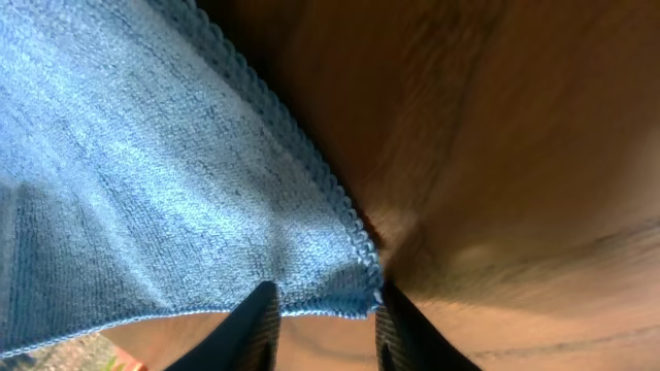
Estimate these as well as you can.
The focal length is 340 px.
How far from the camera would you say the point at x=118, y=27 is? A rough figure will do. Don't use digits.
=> Three inches.
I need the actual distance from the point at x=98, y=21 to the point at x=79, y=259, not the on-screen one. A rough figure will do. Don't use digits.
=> Four inches.
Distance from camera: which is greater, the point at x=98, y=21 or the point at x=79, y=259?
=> The point at x=79, y=259.
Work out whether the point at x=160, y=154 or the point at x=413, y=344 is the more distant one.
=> The point at x=160, y=154.
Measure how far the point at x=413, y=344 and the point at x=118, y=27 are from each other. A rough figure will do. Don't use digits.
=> Three inches.
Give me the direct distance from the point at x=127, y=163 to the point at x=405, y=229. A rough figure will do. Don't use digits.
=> Three inches.
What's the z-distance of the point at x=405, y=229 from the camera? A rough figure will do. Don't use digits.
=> Three inches.
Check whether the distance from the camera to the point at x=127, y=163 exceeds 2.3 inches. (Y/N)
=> Y.
